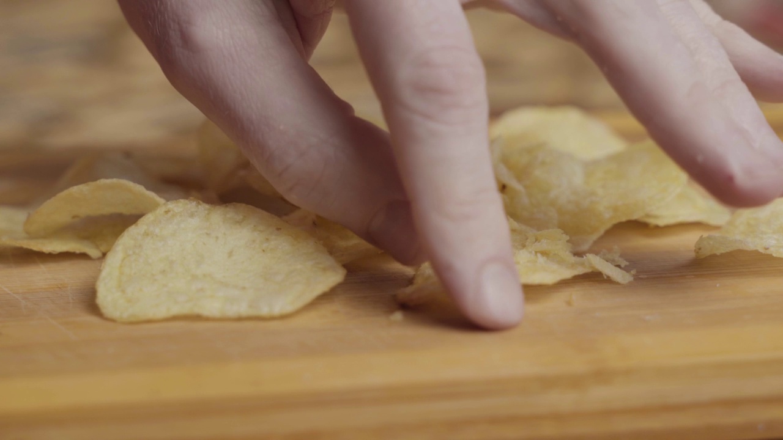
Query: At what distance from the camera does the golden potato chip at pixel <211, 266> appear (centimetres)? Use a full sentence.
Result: The golden potato chip at pixel <211, 266> appears at a camera distance of 24.6 cm.
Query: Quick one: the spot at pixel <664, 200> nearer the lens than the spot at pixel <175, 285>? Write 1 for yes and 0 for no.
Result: 0
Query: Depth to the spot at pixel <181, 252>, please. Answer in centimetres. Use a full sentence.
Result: Relative to the camera, the spot at pixel <181, 252> sits at a depth of 24.9 cm.
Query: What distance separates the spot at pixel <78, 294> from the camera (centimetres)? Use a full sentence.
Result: The distance between the lens and the spot at pixel <78, 294> is 25.3 cm.
